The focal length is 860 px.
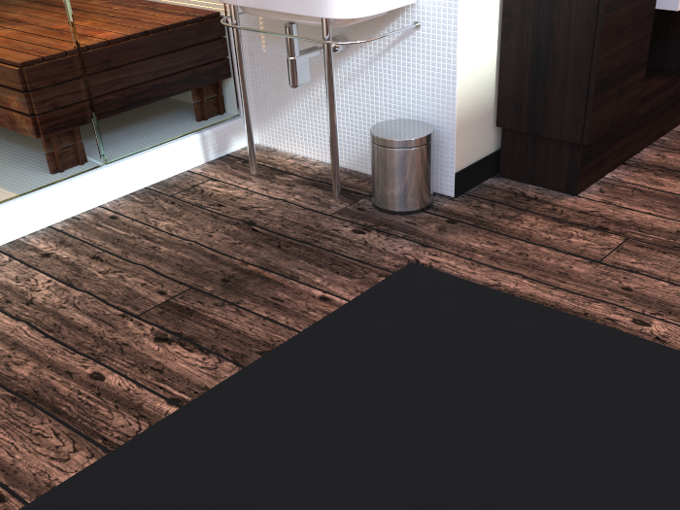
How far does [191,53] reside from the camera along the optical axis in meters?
3.34

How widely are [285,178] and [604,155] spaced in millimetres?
1199

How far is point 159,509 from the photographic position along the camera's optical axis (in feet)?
2.26

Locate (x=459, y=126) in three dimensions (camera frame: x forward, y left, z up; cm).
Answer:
(299, -41, 44)

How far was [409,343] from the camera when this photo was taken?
0.88 m

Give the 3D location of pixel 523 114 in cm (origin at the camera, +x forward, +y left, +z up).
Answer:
(306, -65, 50)

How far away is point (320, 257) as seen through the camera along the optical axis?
8.99ft

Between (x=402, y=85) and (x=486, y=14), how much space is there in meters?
0.37

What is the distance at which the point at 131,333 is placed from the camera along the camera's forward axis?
2393 mm

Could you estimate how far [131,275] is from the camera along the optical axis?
2693 millimetres

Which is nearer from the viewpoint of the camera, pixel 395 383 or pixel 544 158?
pixel 395 383

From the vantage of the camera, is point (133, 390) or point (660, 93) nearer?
point (133, 390)

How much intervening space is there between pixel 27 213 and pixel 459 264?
1475mm

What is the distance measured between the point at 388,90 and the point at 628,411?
2445mm

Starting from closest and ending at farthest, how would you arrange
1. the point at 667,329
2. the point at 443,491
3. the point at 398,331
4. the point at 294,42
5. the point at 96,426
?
the point at 443,491 < the point at 398,331 < the point at 96,426 < the point at 667,329 < the point at 294,42

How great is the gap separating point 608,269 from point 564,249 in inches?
6.9

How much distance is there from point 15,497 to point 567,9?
216 cm

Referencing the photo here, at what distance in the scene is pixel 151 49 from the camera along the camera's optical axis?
3192mm

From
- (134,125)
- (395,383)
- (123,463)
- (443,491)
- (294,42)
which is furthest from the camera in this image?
(134,125)

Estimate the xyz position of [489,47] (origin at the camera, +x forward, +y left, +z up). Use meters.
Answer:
(2.98, -0.51, 0.71)

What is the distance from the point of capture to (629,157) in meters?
3.36

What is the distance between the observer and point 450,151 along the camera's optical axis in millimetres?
3032
